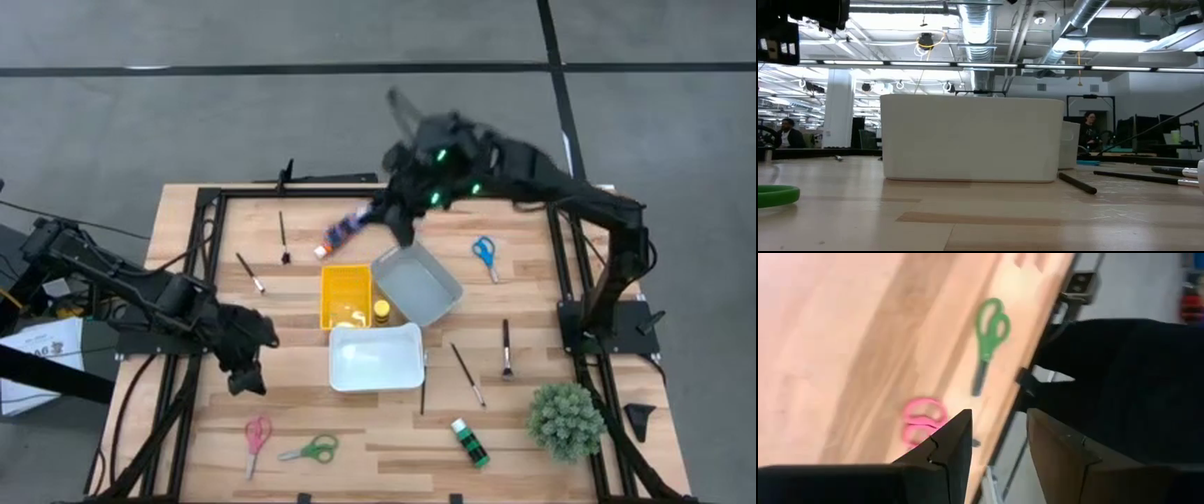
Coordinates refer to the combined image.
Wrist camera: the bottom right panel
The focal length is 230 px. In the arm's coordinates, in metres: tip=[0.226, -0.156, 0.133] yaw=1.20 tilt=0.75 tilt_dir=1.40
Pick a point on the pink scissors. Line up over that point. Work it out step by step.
Pink scissors: at (924, 420)
Going straight down, the gripper lands at: (890, 377)
Error right in the picture ≈ 0.034 m
Error up in the picture ≈ -0.054 m
Picture right, in the arm's axes = (cos(yaw), sin(yaw)) = (cos(1.20), sin(1.20)) = (0.362, 0.932)
Picture up, in the arm's axes = (-sin(yaw), cos(yaw)) = (-0.932, 0.362)
Move = error right × picture right + error up × picture up = 0.034 × (0.362, 0.932) + (-0.054) × (-0.932, 0.362) = (0.063, 0.012) m
New position = tip + move = (0.226, -0.156) + (0.063, 0.012) = (0.289, -0.144) m
Length of the move = √(0.063² + 0.012²) = 0.064 m
Lined up before the move (within 0.02 m)? 0.064 ≥ 0.02, so no
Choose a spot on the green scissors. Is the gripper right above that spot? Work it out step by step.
Green scissors: at (988, 331)
Going straight down, the gripper lands at: (890, 377)
Error right in the picture ≈ 0.125 m
Error up in the picture ≈ 0.043 m
Picture right, in the arm's axes = (cos(yaw), sin(yaw)) = (cos(1.20), sin(1.20)) = (0.362, 0.932)
Picture up, in the arm's axes = (-sin(yaw), cos(yaw)) = (-0.932, 0.362)
Move = error right × picture right + error up × picture up = 0.125 × (0.362, 0.932) + 0.043 × (-0.932, 0.362) = (0.005, 0.132) m
New position = tip + move = (0.226, -0.156) + (0.005, 0.132) = (0.231, -0.024) m
Length of the move = √(0.005² + 0.132²) = 0.132 m
Lined up (within 0.02 m)? 0.132 ≥ 0.02, so no
